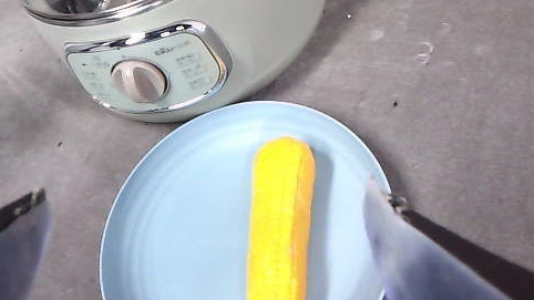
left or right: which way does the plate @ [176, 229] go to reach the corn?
right

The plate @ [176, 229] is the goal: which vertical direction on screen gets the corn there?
down

